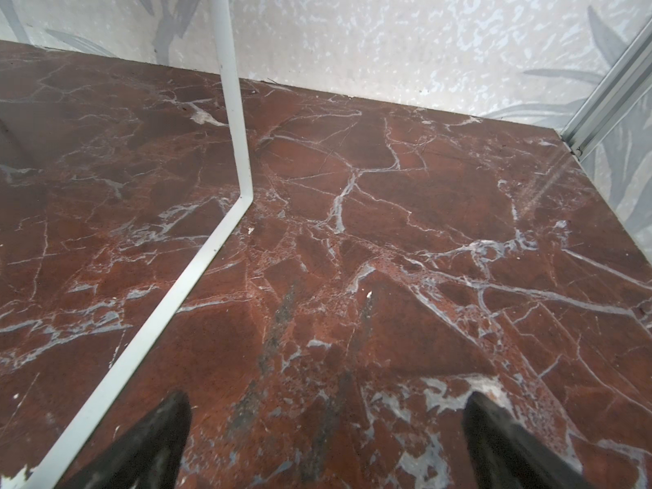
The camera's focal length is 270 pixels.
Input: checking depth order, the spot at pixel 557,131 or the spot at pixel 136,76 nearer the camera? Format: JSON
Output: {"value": "spot at pixel 136,76"}
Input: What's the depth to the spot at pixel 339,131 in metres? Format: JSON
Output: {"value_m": 0.314}
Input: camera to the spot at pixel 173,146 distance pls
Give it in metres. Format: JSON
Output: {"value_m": 0.267}
